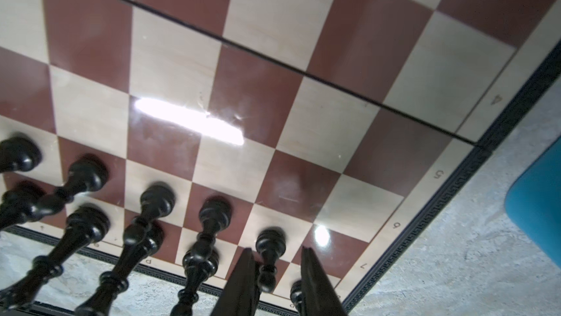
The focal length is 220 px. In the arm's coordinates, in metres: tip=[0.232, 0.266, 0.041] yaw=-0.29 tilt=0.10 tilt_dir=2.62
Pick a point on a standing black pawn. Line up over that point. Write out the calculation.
Standing black pawn: at (270, 242)
Spot straight below the gripper: (277, 222)
Gap right in the image: about -0.004 m
Gap up in the image: about -0.007 m
Image right, in the arm's axes = (cos(yaw), sin(yaw)) = (cos(-0.29), sin(-0.29)) = (0.958, -0.286)
Image up, in the arm's axes = (-sin(yaw), cos(yaw)) = (0.286, 0.958)
Move = gap right * image right + gap up * image up = -0.004 * (0.958, -0.286) + (-0.007) * (0.286, 0.958) = (-0.006, -0.006) m
Goal = tip + move = (0.232, 0.266) + (-0.006, -0.006) = (0.226, 0.260) m
Length of the move = sqrt((-0.006)^2 + (-0.006)^2) = 0.008 m
Lined up before the move (within 0.02 m)? 0.008 < 0.02, so yes
